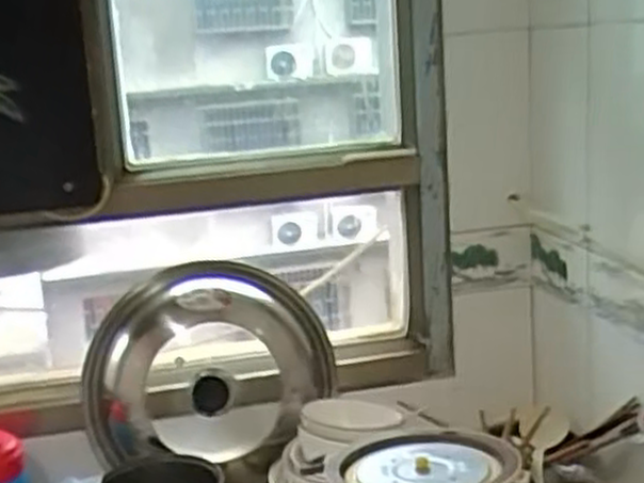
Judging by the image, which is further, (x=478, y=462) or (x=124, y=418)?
(x=124, y=418)

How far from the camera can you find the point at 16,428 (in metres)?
1.03

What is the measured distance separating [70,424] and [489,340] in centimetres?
53.9

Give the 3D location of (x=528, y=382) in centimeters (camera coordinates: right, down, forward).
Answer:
(26.4, 17.9, 109.3)

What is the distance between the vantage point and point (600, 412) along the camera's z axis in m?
0.97

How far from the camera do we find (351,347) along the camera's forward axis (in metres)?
1.14

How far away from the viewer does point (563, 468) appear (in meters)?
0.93

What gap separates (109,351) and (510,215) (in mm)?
553

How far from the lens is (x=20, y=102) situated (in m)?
0.88

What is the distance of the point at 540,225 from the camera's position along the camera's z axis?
3.547 ft

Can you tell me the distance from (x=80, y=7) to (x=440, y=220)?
511 millimetres

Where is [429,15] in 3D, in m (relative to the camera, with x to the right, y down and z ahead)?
(0.138, -0.290, 1.072)

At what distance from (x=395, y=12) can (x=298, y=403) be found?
0.52 metres

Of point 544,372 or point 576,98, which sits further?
point 576,98

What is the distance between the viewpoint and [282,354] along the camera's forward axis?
106.0cm

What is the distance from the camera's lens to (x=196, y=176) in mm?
1058

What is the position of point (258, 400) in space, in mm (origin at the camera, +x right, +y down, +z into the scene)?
(-79, 198, 1069)

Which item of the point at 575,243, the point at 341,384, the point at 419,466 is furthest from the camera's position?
the point at 341,384

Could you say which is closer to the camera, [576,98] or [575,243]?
[575,243]

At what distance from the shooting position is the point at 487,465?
761 millimetres

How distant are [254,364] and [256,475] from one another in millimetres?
134

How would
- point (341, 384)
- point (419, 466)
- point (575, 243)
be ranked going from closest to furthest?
1. point (419, 466)
2. point (575, 243)
3. point (341, 384)

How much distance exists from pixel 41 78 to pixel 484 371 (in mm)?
653
